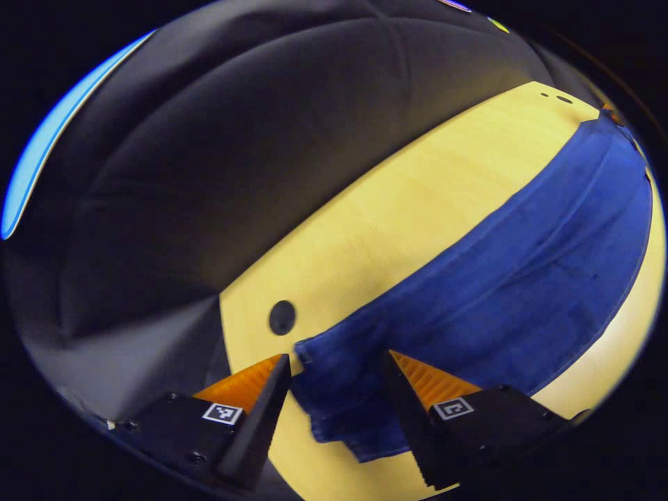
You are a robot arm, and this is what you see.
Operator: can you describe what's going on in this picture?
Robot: a gripper with two dark, orange-lined fingers is reaching over a pale yellowish tabletop. a piece of blue clothing is laid out across the table, and black fabric-like material fills the area behind it. the view is round and curved, like it's from a fisheye lens.
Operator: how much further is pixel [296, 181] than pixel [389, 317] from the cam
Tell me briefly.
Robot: Around 4.7 cm deeper.
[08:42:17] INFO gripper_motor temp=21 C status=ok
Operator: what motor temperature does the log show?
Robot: the log shows a motor temperature of 21 c.
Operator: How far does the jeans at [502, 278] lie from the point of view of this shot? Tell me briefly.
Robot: 18.3 cm or so.
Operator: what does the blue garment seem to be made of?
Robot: it looks like it's made of denim.
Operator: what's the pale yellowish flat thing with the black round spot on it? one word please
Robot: table
